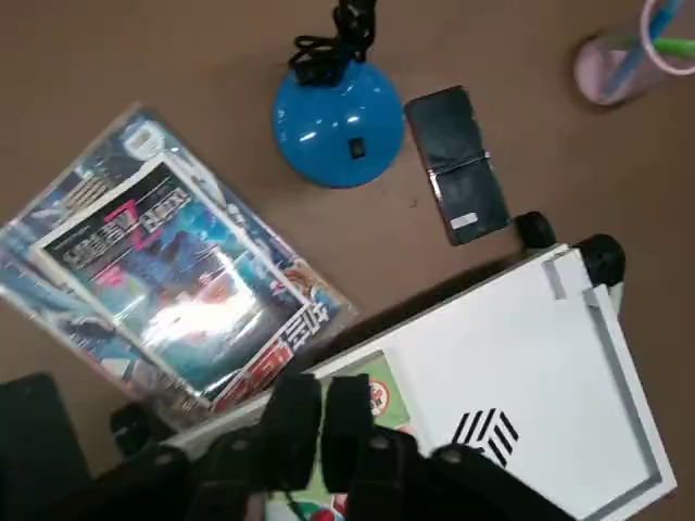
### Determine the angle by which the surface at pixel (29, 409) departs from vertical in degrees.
90

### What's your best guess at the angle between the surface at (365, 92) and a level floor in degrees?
9

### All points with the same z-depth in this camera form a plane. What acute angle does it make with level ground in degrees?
11

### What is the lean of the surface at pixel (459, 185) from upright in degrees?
89

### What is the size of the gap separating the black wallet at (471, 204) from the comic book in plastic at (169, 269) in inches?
6.7

